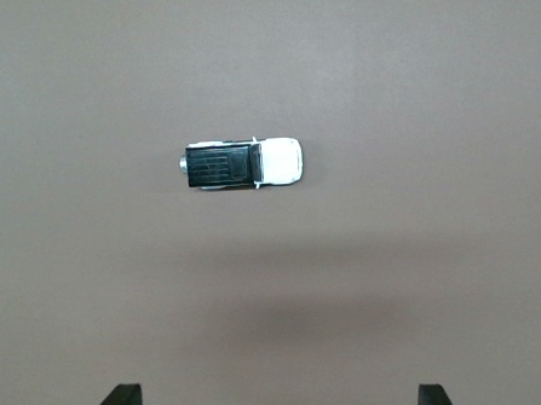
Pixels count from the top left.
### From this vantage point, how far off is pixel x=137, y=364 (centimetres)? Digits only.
59.5

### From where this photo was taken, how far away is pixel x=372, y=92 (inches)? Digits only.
20.7

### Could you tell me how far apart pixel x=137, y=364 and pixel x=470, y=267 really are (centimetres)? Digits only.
42.6

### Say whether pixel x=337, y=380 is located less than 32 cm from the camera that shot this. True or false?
false

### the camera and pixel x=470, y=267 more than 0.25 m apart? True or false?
true

